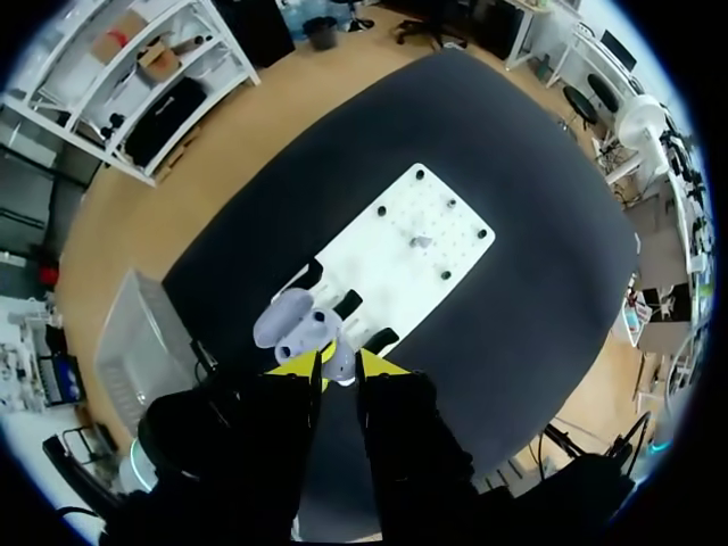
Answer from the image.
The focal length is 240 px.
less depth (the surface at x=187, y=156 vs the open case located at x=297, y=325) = open case located at x=297, y=325
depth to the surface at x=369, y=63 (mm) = 1266
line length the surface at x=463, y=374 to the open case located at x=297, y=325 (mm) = 257
